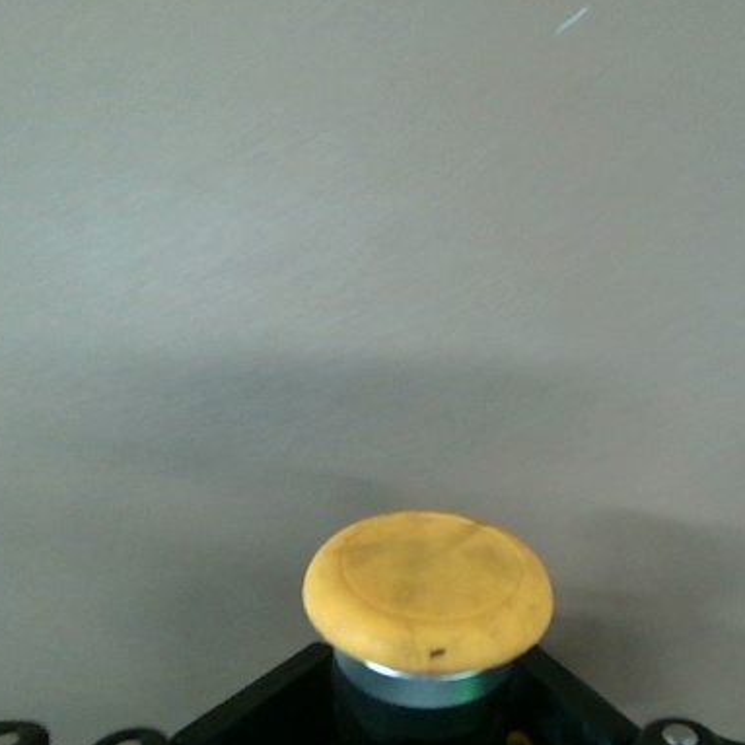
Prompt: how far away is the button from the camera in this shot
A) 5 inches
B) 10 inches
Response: A)

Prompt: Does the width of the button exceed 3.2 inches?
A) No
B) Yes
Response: A)

